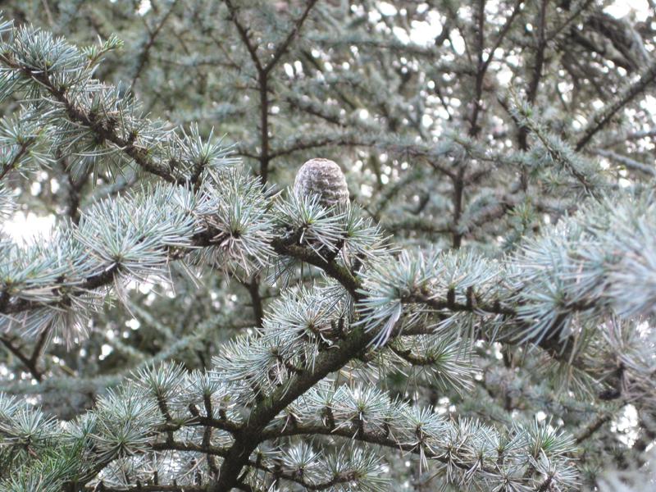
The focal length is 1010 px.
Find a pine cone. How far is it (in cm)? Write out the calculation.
Position in the image: (322, 182)
Endpoints: (298, 170), (348, 195)
Size in the image = √((348 − 298)² + (195 − 170)²) = 56 px
Physical size ≈ 5.2 cm
Depth = focal length × physical size / size in the image = 1010 × 5.2 / 56 = 93.8 cm
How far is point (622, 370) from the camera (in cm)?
77.3
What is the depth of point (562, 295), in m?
0.75
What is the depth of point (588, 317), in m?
0.75
